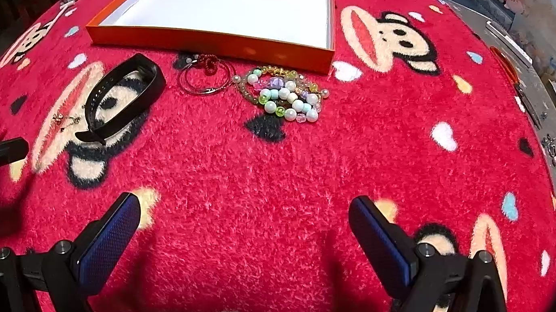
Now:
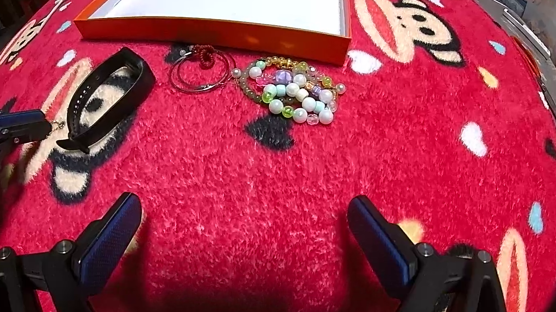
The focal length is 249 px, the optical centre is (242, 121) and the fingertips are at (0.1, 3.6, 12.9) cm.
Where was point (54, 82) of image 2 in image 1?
[67, 82]
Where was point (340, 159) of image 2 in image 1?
[323, 150]
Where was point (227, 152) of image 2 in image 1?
[230, 143]
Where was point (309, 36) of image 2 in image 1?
[299, 49]
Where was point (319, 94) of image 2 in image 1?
[306, 97]
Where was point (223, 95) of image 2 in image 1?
[225, 97]
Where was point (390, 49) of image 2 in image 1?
[370, 60]
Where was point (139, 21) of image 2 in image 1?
[147, 30]
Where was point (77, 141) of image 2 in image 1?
[95, 133]
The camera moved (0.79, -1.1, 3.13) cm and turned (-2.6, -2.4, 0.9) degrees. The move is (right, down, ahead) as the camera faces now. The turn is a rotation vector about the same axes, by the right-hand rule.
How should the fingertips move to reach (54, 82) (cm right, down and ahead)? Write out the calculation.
Same point in image 1: (67, 82)
Lens distortion: too large to triangulate
Depth by eye ≈ 21.3 cm
Right of the camera ≈ -20.7 cm
Down from the camera ≈ -4.3 cm
Offset = (right, down, depth) - fingertips = (-20.7, -4.3, 21.3) - (0.1, 3.6, 12.9) = (-20.8, -7.9, 8.4) cm
Between the fingers? no
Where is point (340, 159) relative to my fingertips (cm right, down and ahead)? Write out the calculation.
Same point in image 1: (323, 150)
Lens distortion: too large to triangulate
Depth by eye ≈ 14.0 cm
Right of the camera ≈ 5.9 cm
Down from the camera ≈ 2.3 cm
Offset = (right, down, depth) - fingertips = (5.9, 2.3, 14.0) - (0.1, 3.6, 12.9) = (5.8, -1.3, 1.1) cm
Between the fingers? no
